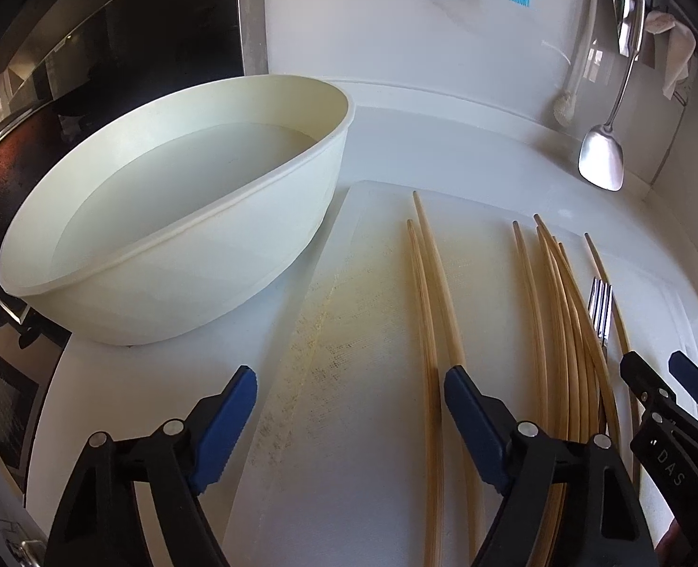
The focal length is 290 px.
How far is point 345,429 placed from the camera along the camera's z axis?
0.355 feet

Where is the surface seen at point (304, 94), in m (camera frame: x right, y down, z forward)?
(-0.040, -0.171, 0.218)

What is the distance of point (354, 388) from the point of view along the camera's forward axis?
0.392 feet

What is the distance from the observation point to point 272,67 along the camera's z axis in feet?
1.158

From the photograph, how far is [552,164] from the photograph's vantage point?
317 mm

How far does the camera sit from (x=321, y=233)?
18.6 cm

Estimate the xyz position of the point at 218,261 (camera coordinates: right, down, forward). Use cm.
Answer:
(-5.2, -0.9, 10.7)

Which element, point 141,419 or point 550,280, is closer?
point 141,419

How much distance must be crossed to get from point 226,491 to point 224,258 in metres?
0.100

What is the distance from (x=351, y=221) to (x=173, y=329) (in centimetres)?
12.6

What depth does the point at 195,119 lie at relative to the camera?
257mm

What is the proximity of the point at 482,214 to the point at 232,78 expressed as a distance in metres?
0.283

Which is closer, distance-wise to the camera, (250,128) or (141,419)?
(141,419)

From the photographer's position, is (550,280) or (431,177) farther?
(431,177)

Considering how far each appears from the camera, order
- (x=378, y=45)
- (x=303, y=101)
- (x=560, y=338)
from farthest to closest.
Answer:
(x=378, y=45)
(x=303, y=101)
(x=560, y=338)

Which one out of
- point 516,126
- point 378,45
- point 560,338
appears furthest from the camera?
point 516,126

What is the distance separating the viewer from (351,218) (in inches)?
7.45

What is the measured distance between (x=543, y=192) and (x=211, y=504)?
37.4 cm

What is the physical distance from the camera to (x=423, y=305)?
14.5 centimetres

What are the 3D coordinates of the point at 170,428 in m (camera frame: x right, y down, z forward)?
(-0.052, 0.042, 0.065)

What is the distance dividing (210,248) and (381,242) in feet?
0.348

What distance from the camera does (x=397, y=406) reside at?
0.114 meters

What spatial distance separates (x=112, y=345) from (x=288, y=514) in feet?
0.468
